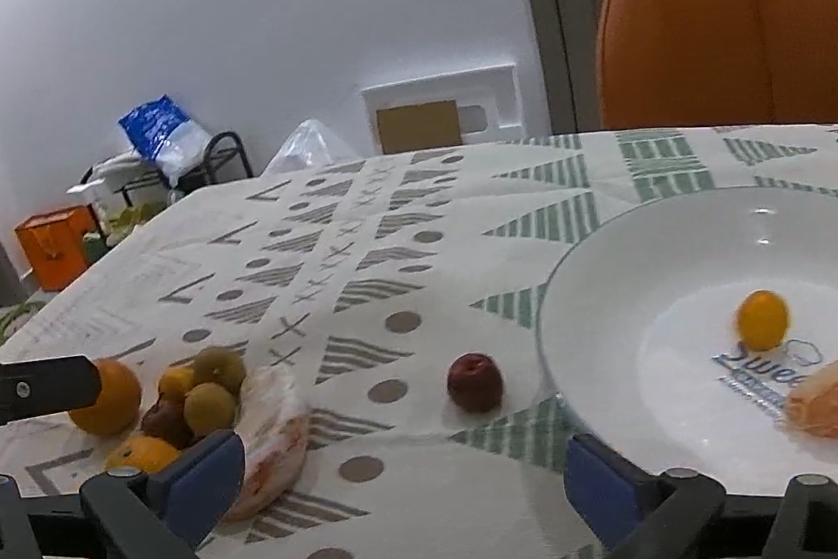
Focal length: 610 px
Question: Taking the small orange fruit at 763,318 as the fixed target, in which direction, right or left, must the white plate at 612,279 travel within the frame?
Answer: Right

Question: in the image, relative to the small red fruit at 474,380, is the white plate at 612,279 left or right?
Answer: Right

Question: is the small red fruit at 474,380 less than 5 cm across
Write 1 for yes and 0 for no.
Answer: 1

Question: To put the small red fruit at 474,380 at the white plate at 612,279, which way in the frame must it move? Answer with up or down.
Answer: Up

